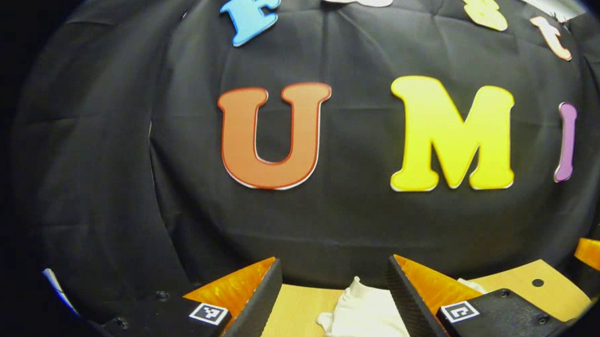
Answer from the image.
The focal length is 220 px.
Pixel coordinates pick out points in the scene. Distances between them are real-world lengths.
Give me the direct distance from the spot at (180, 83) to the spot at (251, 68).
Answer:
~9.0 inches
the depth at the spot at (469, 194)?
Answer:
~15.2 inches
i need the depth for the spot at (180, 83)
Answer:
~20.9 inches
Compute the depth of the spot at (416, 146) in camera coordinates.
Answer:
~16.3 inches
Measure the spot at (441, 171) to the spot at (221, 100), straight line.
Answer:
~23.6 inches
